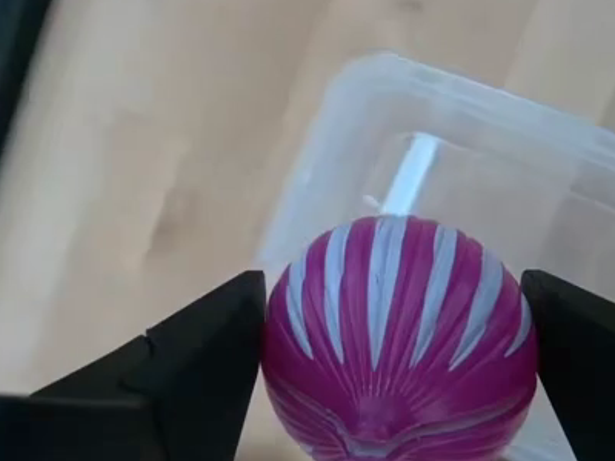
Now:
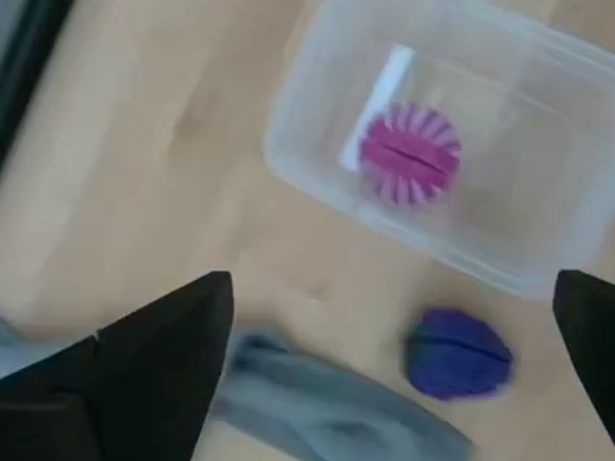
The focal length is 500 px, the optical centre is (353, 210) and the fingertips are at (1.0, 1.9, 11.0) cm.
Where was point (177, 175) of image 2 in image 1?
[159, 281]
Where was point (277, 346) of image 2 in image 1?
out of view
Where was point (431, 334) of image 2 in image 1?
out of view
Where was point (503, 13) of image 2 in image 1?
[548, 114]
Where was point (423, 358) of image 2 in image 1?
out of view
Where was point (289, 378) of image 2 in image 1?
out of view
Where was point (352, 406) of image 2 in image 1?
out of view
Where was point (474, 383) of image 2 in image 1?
out of view
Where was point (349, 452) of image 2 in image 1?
out of view
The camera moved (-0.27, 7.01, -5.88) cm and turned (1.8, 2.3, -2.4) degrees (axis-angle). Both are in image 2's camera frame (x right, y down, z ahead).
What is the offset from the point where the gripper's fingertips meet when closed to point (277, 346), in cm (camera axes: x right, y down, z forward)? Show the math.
Same point in image 1: out of view, so can't triangulate
Depth ≈ 30.2 cm
Right of the camera = (x − centre x) × depth ÷ focal length = (277 − 353) × 30.2 ÷ 500 = -4.6 cm
Down from the camera = (y − centre y) × depth ÷ focal length = (346 − 210) × 30.2 ÷ 500 = 8.2 cm
From the fingertips = (right, down, depth) − fingertips = (-4.6, 8.2, 30.2) − (1.0, 1.9, 11.0) = (-5.6, 6.3, 19.2) cm
Between the fingers? no
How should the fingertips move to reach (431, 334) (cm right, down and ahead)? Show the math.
Same point in image 1: out of view, so can't triangulate
Depth ≈ 25.4 cm
Right of the camera = (x − centre x) × depth ÷ focal length = (431 − 353) × 25.4 ÷ 500 = 4.0 cm
Down from the camera = (y − centre y) × depth ÷ focal length = (334 − 210) × 25.4 ÷ 500 = 6.3 cm
From the fingertips = (right, down, depth) − fingertips = (4.0, 6.3, 25.4) − (1.0, 1.9, 11.0) = (3.0, 4.4, 14.4) cm
Between the fingers? no
